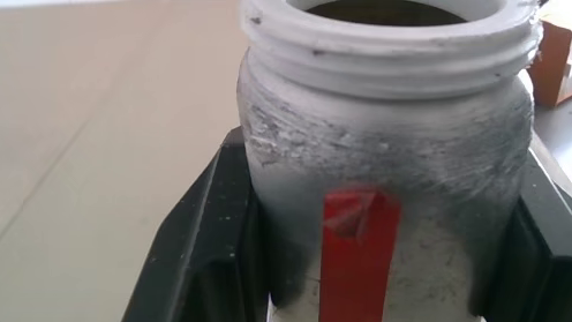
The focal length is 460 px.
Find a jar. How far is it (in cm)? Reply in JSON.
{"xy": [389, 133], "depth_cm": 5.4}
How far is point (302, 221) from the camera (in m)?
0.063
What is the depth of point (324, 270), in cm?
6.1
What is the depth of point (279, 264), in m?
0.070
